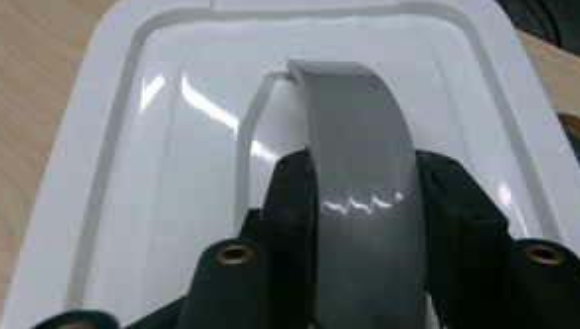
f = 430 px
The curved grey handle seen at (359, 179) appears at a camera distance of 93 millimeters.
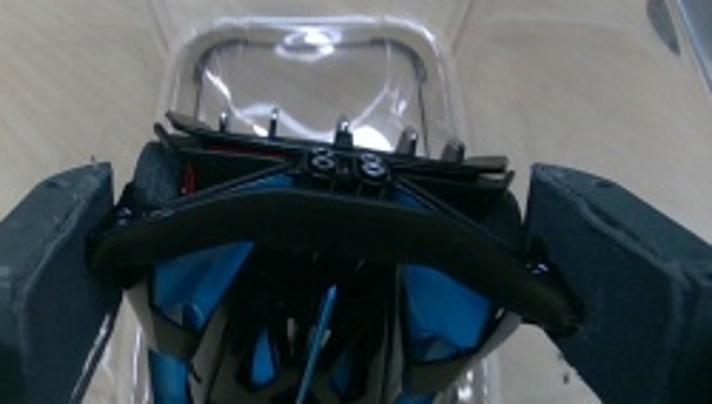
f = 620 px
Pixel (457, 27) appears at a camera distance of 297 millimeters.
